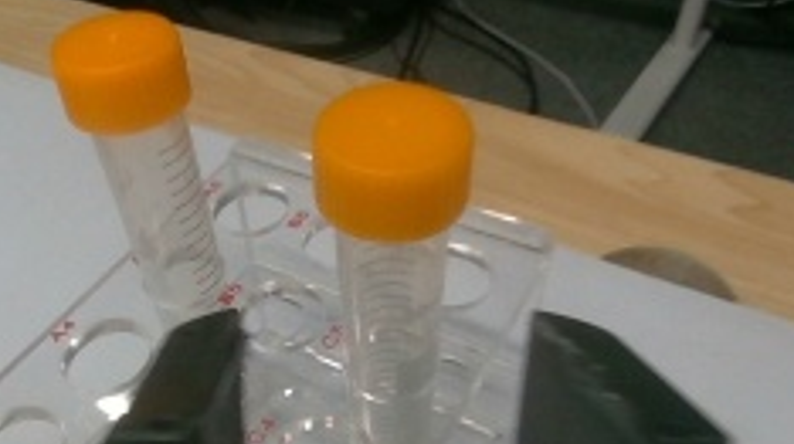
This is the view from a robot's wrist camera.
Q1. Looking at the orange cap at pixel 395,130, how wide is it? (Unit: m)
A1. 0.020 meters

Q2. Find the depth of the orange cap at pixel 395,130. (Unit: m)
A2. 0.093 meters

